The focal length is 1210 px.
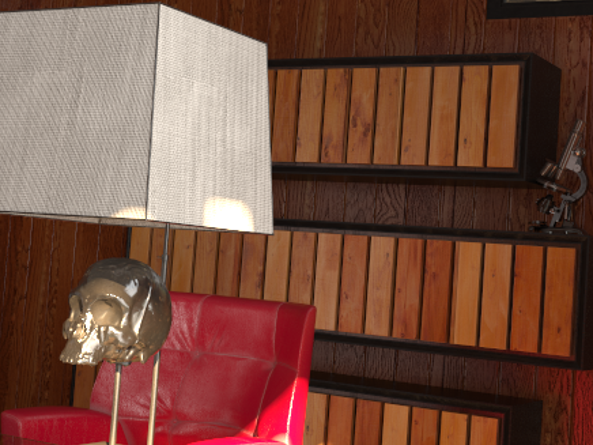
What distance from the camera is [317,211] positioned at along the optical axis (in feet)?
14.2

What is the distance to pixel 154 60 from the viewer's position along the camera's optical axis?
1480mm

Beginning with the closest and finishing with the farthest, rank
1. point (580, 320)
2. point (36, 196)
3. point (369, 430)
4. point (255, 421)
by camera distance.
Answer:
point (36, 196)
point (255, 421)
point (580, 320)
point (369, 430)

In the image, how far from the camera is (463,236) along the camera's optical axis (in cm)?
375

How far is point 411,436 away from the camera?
12.3ft

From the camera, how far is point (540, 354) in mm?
3614

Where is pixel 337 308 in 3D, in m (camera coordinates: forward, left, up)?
(3.92, -0.13, -0.27)

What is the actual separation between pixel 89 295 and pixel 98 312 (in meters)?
0.03

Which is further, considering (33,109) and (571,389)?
(571,389)

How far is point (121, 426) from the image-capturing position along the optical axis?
312 cm

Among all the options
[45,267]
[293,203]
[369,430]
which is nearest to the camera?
[369,430]

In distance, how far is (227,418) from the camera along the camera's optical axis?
317cm

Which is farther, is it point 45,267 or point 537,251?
point 45,267

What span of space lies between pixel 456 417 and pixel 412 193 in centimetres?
82

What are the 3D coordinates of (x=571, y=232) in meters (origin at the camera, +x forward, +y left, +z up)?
(3.65, -0.81, -0.03)

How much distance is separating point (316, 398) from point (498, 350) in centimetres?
62

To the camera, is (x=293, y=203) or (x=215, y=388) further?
(x=293, y=203)

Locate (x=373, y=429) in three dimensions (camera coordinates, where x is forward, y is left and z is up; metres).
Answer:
(3.82, -0.24, -0.64)

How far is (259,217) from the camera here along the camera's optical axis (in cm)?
169

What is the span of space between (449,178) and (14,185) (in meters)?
2.38

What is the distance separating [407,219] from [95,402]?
4.72 ft

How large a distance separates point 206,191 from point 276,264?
2.46m

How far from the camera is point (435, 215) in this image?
4.11 m
